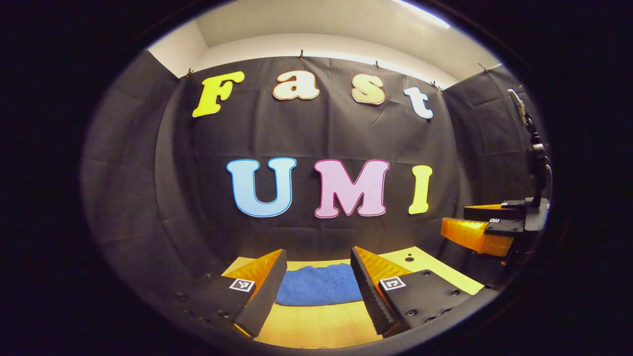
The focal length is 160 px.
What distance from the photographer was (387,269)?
9.4 cm

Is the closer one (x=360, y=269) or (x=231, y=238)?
(x=360, y=269)

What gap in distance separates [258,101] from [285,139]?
0.858ft

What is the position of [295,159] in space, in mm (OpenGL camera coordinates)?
(-87, 109, -672)

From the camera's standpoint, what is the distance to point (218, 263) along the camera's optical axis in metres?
0.713

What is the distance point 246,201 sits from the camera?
2.225 ft

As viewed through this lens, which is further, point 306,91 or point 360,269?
point 306,91

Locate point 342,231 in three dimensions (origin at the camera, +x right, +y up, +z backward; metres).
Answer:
(0.128, -0.264, -0.710)

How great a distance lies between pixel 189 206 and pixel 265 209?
0.476 meters

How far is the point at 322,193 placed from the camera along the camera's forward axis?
0.689 metres

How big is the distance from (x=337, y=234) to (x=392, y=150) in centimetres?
51.3

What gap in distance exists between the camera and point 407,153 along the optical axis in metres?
0.641

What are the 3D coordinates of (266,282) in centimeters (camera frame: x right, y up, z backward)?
(-3.4, -7.9, -8.5)

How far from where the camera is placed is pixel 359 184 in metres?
0.670

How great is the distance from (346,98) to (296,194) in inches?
21.95

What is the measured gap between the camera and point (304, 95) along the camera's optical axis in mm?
626

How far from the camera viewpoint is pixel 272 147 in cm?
65.6

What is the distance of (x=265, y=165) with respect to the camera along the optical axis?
26.15 inches

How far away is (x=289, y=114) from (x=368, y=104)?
1.228 feet

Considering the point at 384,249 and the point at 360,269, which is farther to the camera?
the point at 384,249

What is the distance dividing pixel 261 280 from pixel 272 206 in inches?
24.63
